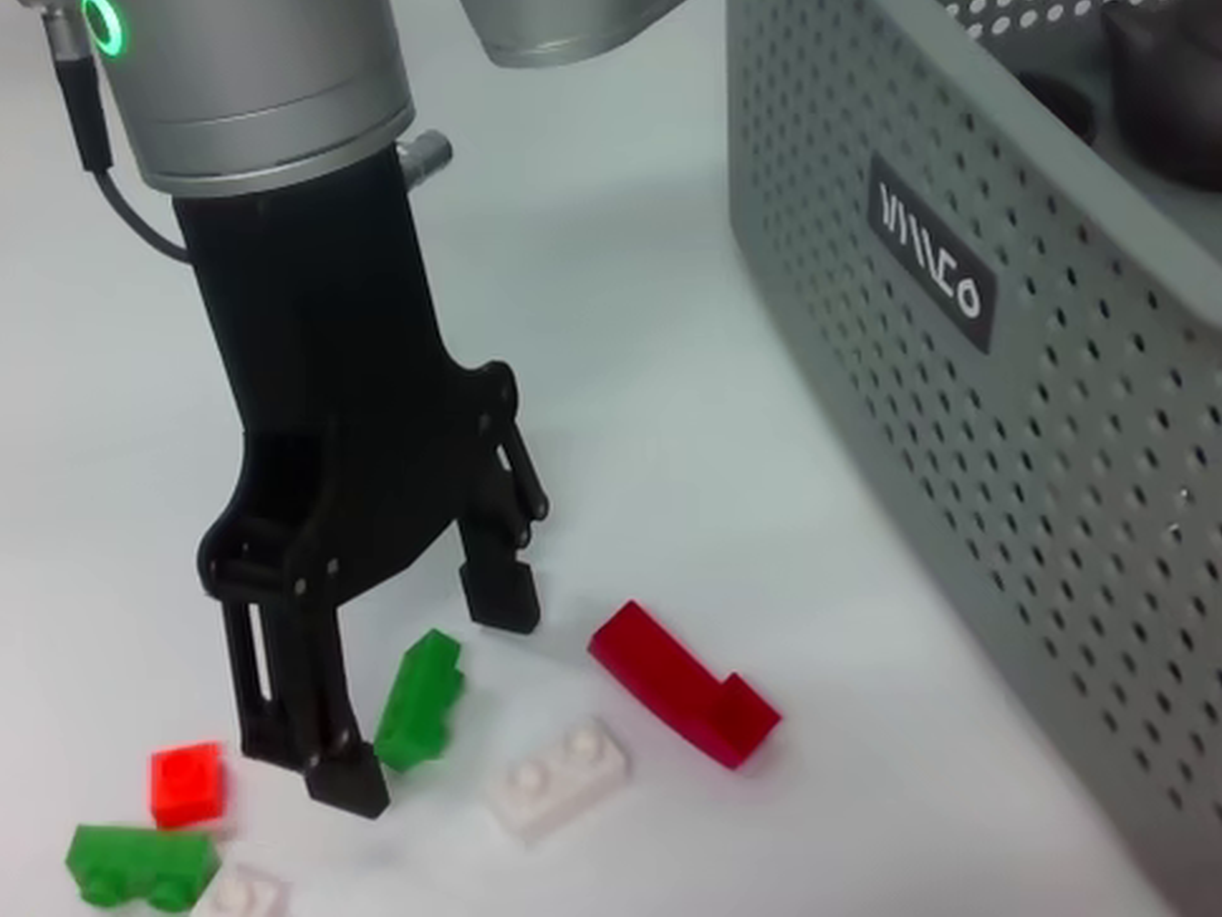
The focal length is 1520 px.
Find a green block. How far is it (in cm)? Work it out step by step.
Position in the image: (415, 728)
Edge pixels: (403, 770), (443, 635)
Span in pixels = sqrt((443 - 403)^2 + (770 - 635)^2) = 141 px
Physical span ≈ 3.4 cm
Distance = focal length * physical span / span in pixels = 1520 * 3.4 / 141 = 36.7 cm
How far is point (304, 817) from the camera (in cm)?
36.7
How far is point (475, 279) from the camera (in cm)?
50.9
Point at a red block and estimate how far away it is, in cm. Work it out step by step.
Position in the image: (718, 716)
Edge pixels: (605, 624), (759, 744)
Span in pixels = sqrt((759 - 605)^2 + (744 - 624)^2) = 195 px
Physical span ≈ 4.8 cm
Distance = focal length * physical span / span in pixels = 1520 * 4.8 / 195 = 37.4 cm
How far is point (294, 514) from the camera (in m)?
0.311
